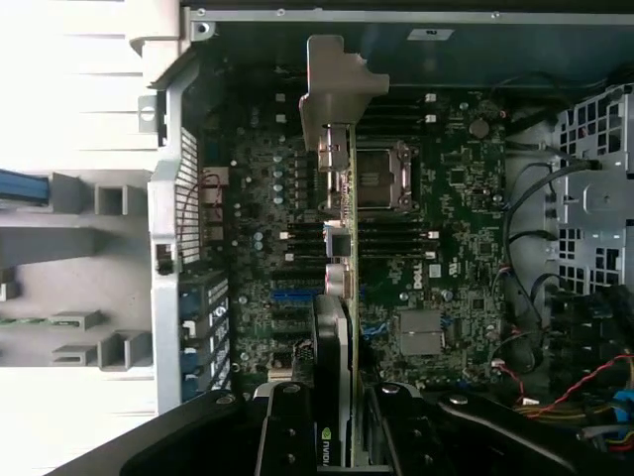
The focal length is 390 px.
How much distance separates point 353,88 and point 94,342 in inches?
15.96

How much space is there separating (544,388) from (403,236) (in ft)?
0.689

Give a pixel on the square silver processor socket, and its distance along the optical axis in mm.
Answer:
(383, 176), 395 mm

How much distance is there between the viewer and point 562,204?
12.88 inches

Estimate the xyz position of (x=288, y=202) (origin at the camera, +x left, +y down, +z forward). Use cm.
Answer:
(2.8, -4.0, 39.6)

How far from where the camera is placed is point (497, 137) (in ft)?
1.317

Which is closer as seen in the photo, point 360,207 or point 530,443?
point 530,443

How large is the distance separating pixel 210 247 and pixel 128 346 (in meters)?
0.123

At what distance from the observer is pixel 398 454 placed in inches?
3.00

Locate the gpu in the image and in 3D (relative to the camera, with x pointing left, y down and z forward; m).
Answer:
[342,297], at (-0.010, 0.022, 0.155)

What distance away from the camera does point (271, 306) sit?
39.9cm

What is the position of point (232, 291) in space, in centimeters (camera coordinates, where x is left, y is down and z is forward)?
(8.6, 4.9, 39.8)

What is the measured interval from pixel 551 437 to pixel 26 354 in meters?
0.487

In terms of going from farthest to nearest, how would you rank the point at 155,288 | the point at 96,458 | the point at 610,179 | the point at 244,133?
the point at 244,133
the point at 610,179
the point at 155,288
the point at 96,458

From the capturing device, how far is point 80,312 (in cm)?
40.1

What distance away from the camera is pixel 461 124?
399 mm

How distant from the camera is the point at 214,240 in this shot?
383mm

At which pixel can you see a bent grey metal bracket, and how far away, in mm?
(333, 89), 125 mm

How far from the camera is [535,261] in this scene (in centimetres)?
41.7

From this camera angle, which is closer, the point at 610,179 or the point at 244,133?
the point at 610,179
